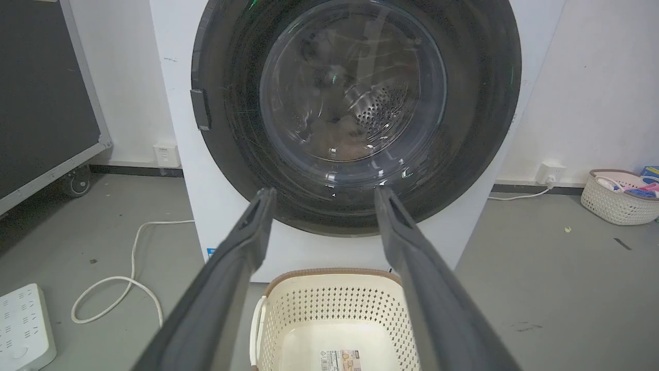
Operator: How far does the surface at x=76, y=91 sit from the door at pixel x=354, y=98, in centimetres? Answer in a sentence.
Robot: Taking depth into account, the door at pixel x=354, y=98 and the surface at x=76, y=91 are 105.1 cm apart.
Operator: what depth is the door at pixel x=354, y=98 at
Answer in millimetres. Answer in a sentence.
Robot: In this image, the depth of the door at pixel x=354, y=98 is roughly 450 mm.
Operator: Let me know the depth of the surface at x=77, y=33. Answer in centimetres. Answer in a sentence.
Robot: The depth of the surface at x=77, y=33 is 82.7 cm.
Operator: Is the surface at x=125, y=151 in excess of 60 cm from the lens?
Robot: Yes
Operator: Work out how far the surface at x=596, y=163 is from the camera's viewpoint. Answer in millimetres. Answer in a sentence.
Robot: The estimated depth of the surface at x=596, y=163 from the camera is 1087 mm.
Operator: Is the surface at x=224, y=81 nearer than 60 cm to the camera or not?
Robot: Yes
